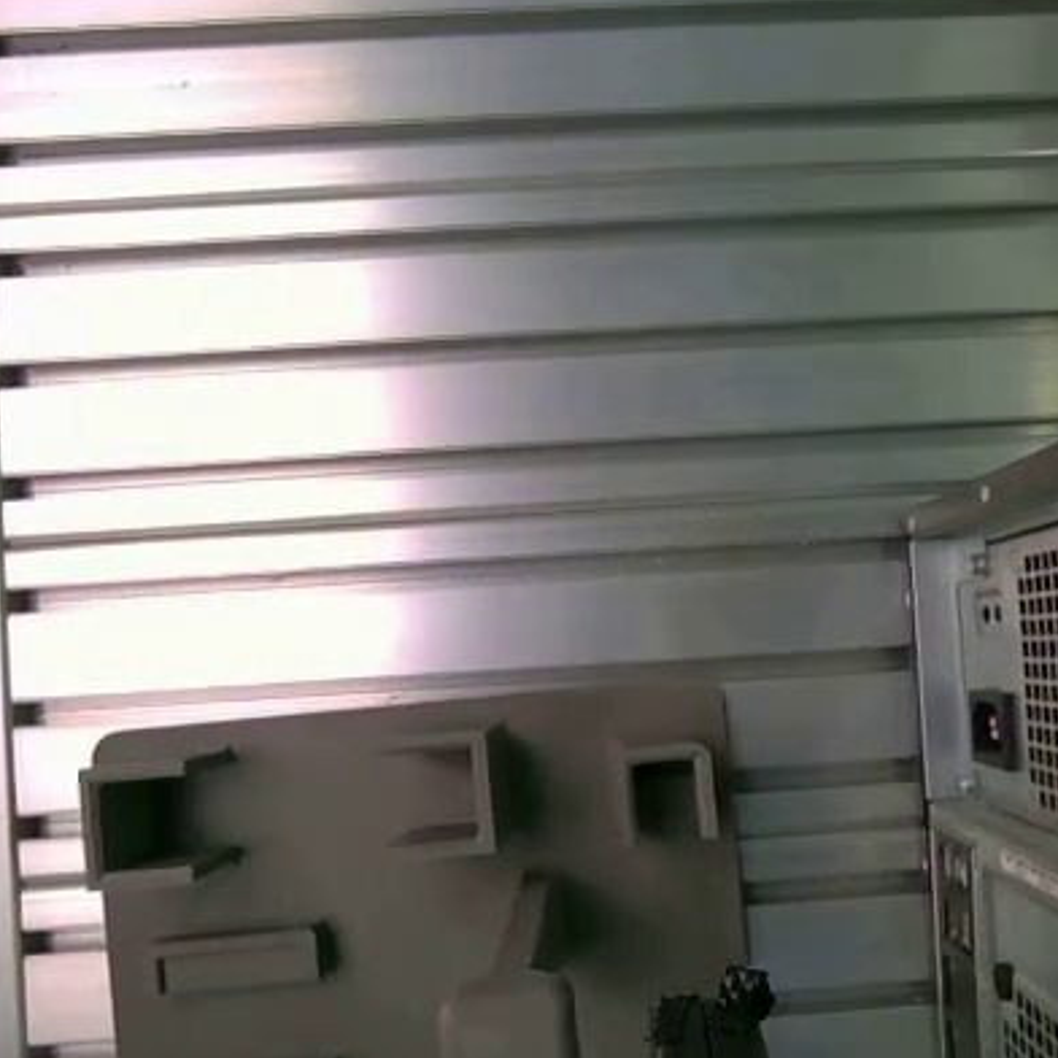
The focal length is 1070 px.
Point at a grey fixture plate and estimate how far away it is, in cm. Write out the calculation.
Location: (400, 908)
Endpoints: (111, 997), (747, 930)
Apparent size = √((747 - 111)² + (997 - 930)²) = 640 px
Actual size ≈ 21.9 cm
Depth = focal length × actual size / apparent size = 1070 × 21.9 / 640 = 36.6 cm
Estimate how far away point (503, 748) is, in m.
0.368
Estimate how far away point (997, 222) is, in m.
0.387
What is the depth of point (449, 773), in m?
0.367
